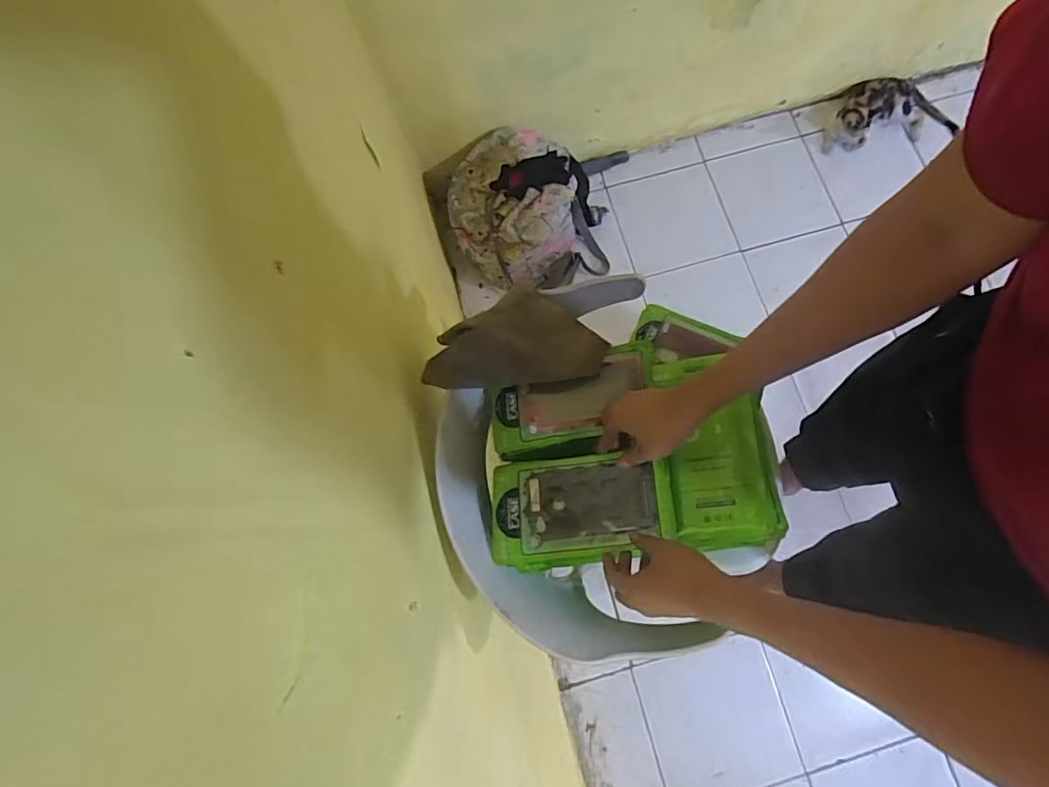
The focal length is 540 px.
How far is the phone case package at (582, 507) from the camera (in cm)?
62.9
